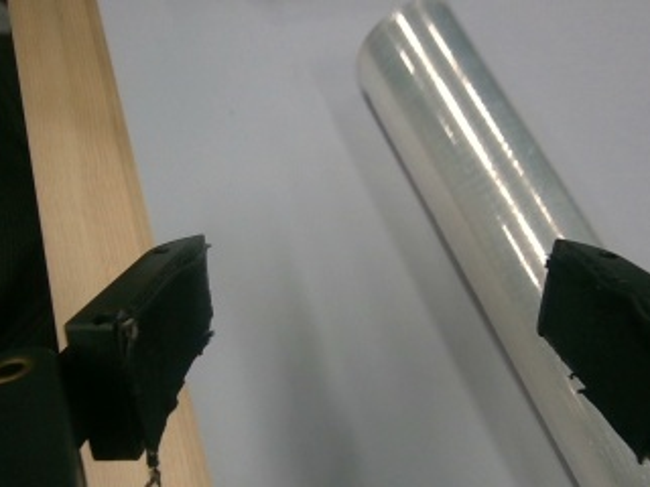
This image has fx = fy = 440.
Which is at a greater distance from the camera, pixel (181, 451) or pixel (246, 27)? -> pixel (246, 27)
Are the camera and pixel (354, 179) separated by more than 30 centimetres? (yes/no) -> no
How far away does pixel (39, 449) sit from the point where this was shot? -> ~5.1 centimetres
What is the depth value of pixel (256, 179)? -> ~23.2 centimetres
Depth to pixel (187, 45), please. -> ~25.4 centimetres
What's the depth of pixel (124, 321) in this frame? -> ~6.7 centimetres
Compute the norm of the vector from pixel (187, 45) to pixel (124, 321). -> ~23.0 centimetres
